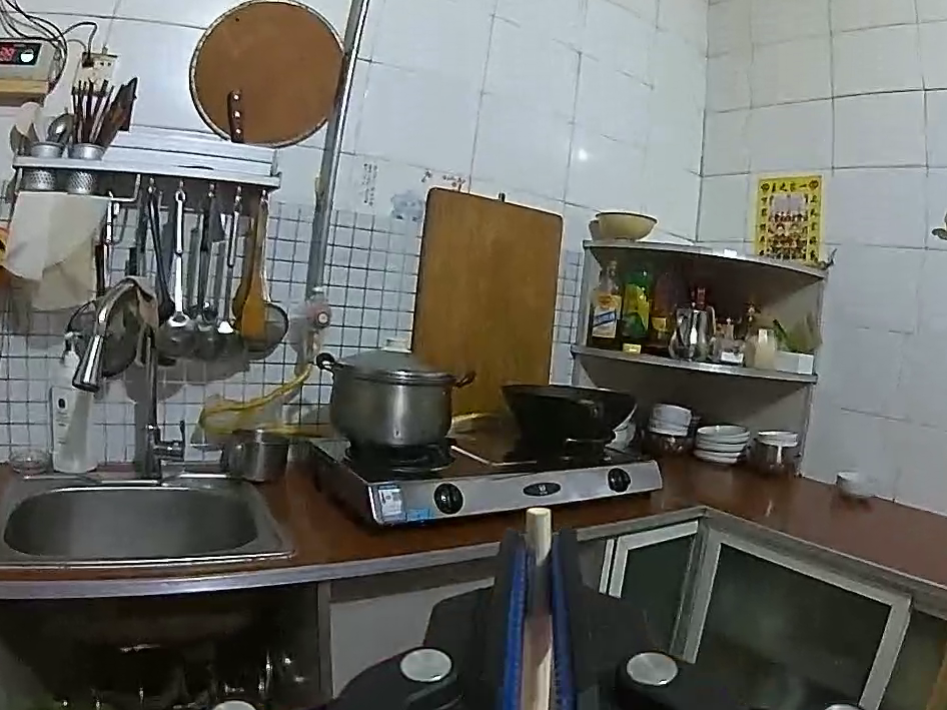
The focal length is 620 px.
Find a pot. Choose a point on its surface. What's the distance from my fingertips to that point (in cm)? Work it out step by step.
Where the fingertips would meet: pixel (535, 556), depth: about 13.1 cm
Pot: pixel (388, 402), depth: about 113.2 cm
Forward = object depth - fingertip depth = 113.2 - 13.1 = 100.1 cm
Right of the fingertips: about -27.4 cm
Down from the fingertips: about -2.2 cm
Straight-line distance = sqrt(forward^2 + right^2 + down^2) = sqrt(100.1^2 + (-27.4)^2 + (-2.2)^2) = 103.8 cm
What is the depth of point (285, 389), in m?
1.315
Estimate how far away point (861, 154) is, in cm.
162.7
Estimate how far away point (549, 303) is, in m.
1.754
